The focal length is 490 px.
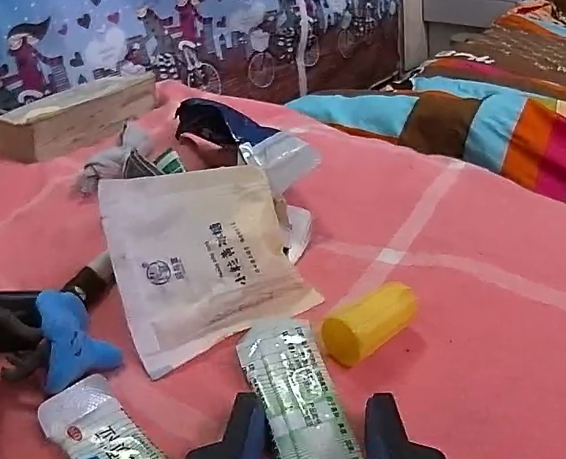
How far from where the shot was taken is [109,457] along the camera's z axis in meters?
0.103

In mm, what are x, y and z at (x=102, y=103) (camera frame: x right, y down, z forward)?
(-142, -101, 357)

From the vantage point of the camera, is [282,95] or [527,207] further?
[282,95]

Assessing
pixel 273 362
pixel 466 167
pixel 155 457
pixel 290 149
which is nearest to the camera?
pixel 155 457

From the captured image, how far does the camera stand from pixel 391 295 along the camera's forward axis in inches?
5.49

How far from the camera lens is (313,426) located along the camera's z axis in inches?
4.38

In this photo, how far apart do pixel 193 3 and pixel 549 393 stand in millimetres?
988

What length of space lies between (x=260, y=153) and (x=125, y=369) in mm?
112

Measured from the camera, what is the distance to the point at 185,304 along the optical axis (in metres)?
0.149

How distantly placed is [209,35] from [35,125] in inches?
29.27

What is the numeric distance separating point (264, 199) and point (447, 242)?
2.97 inches

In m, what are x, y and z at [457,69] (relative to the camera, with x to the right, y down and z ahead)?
(0.308, -0.294, 0.805)

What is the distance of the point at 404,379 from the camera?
130 mm

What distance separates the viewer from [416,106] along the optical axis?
1.700 ft

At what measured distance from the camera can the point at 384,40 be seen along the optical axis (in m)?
1.588

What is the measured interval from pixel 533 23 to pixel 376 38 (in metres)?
0.566

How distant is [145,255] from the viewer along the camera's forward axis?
0.492ft

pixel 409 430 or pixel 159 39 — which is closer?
pixel 409 430

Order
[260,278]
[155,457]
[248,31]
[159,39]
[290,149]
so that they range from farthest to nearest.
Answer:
[248,31] → [159,39] → [290,149] → [260,278] → [155,457]

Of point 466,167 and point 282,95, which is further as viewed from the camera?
point 282,95

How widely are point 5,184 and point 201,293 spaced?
225mm

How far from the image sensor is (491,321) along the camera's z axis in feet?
0.479

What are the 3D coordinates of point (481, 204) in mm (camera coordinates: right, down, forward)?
(92, -13, 214)
